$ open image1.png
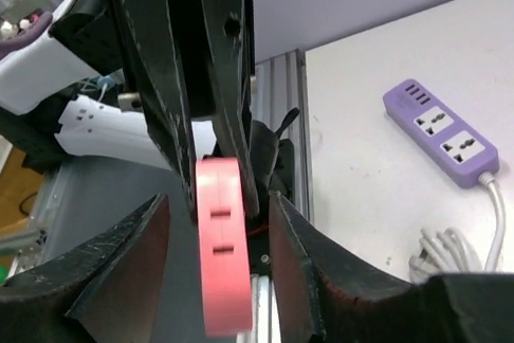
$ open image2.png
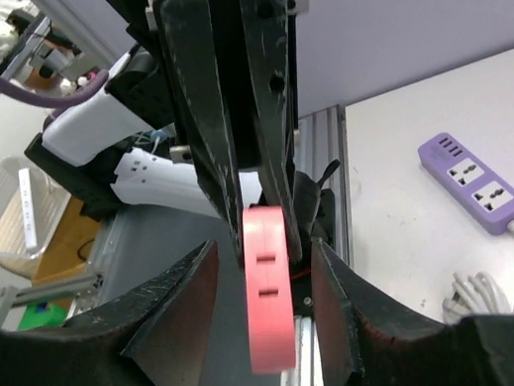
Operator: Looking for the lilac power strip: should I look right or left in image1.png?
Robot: right
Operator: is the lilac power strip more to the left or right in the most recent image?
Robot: right
